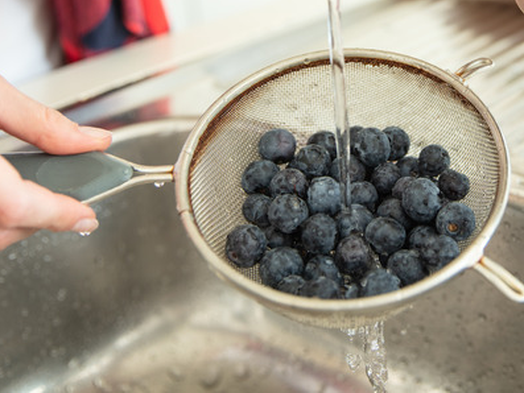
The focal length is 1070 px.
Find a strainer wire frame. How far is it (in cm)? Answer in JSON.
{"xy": [354, 305], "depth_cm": 45.2}
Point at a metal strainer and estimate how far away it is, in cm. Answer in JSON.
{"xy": [314, 112], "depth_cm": 60.1}
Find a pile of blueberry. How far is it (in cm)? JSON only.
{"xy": [355, 232], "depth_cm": 51.3}
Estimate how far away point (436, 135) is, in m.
0.581
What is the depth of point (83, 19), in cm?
73.6
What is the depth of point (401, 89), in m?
0.594
